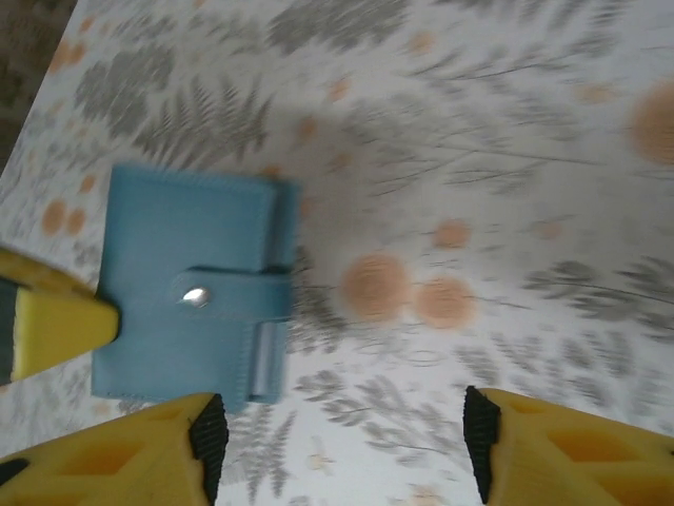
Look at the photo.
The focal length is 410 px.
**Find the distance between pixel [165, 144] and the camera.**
36.0 cm.

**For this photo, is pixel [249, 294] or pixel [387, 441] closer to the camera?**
Pixel [249, 294].

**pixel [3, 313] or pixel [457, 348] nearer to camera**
Pixel [3, 313].

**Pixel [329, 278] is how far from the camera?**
25.6 cm.

